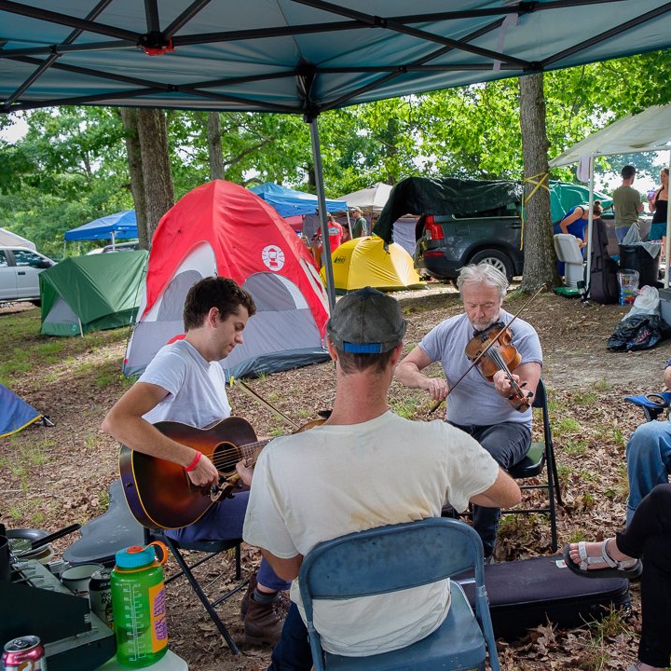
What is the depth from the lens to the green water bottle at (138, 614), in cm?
172.1
